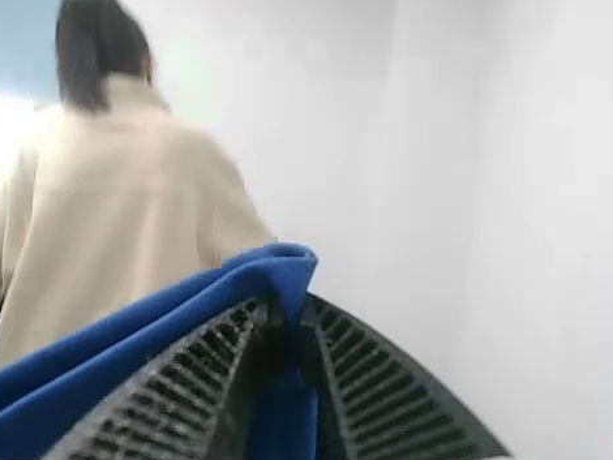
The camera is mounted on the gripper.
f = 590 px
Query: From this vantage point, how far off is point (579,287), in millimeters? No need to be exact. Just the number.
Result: 758
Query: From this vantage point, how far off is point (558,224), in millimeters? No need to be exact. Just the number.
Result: 811
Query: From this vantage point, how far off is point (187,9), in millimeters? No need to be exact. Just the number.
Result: 1378
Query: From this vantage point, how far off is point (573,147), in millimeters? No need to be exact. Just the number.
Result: 794
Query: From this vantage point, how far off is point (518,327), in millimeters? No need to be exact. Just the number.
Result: 882
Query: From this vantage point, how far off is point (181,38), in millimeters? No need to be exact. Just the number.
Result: 1377
